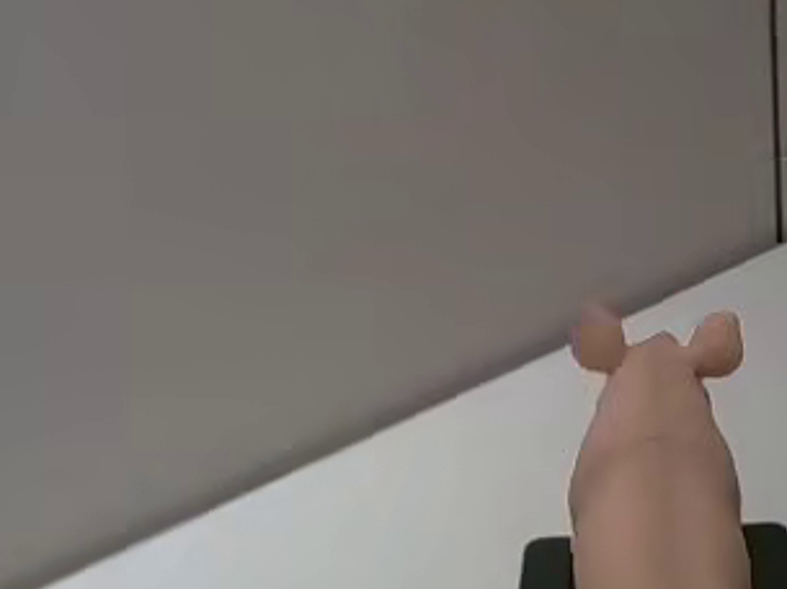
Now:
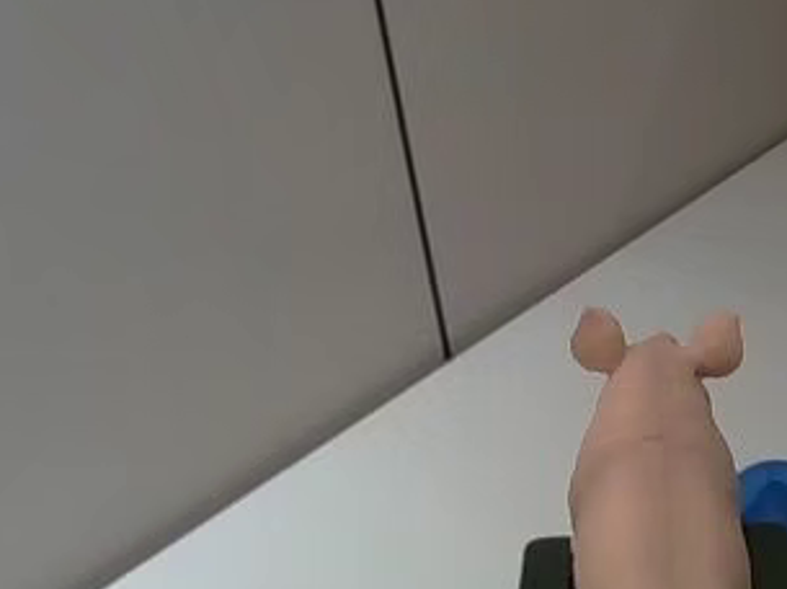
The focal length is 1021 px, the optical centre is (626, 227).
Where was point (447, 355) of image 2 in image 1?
[779, 238]
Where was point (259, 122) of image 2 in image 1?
[653, 0]
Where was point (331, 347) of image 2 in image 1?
[682, 212]
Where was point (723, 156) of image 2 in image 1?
out of view
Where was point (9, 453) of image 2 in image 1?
[433, 251]
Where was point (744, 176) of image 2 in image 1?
out of view
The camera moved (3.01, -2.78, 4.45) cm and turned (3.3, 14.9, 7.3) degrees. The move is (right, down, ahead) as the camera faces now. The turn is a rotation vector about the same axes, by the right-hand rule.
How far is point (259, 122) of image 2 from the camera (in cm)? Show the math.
Same point in image 1: (653, 0)
Lens distortion: small
Without the rotation = (653, 0) rotated by (-3.3, -14.9, -7.3) degrees = (359, 71)
Shift in x = 359 − 259 = 100 px
Pixels from centre = 359 − 626 = -267 px
Depth = (focal length × move right − pixels from centre × move ahead) / shift = (1021 × 3.01 − (-267) × 4.45) / 100 = (3073.21 − (-1188.15)) / 100 = 4261.36 / 100 = 42.6 cm
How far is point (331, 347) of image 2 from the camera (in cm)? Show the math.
Same point in image 1: (682, 212)
Lens distortion: small
Without the rotation = (682, 212) rotated by (-3.3, -14.9, -7.3) degrees = (415, 281)
Shift in x = 415 − 331 = 84 px
Pixels from centre = 415 − 626 = -211 px
Depth = (focal length × move right − pixels from centre × move ahead) / shift = (1021 × 3.01 − (-211) × 4.45) / 84 = (3073.21 − (-938.95)) / 84 = 4012.16 / 84 = 47.8 cm
